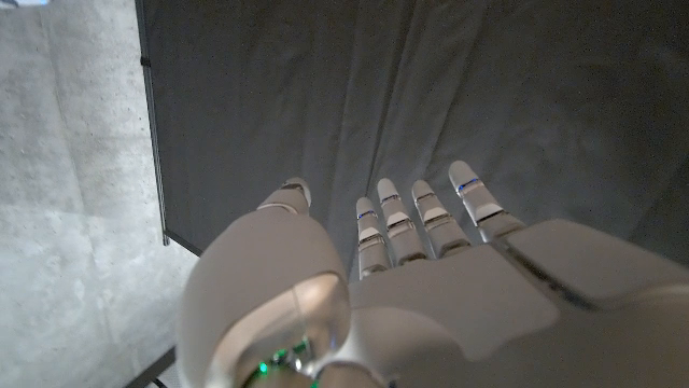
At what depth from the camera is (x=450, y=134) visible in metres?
0.41

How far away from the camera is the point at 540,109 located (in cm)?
35.7

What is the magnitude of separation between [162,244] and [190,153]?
563mm

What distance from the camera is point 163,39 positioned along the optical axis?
67.7cm

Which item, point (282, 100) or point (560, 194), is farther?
point (282, 100)

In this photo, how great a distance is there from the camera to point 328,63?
1.551ft

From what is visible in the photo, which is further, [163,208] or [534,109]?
[163,208]

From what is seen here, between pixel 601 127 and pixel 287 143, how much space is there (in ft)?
1.78

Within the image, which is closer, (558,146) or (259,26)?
(558,146)

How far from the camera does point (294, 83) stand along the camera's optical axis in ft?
1.69

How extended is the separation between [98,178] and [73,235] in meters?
0.19

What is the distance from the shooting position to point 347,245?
55.5 cm

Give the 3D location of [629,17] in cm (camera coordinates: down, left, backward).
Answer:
(-22.0, -36.2, -30.5)

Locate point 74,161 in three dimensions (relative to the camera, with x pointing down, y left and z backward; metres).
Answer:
(-0.129, 0.856, -0.755)

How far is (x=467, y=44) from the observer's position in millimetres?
374

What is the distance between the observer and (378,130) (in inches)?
18.19

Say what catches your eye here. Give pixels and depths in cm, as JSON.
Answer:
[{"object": "curtain", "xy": [432, 87], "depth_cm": 40.7}, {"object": "grey concrete wall", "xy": [65, 162], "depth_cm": 73.8}]

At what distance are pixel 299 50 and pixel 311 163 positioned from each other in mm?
213
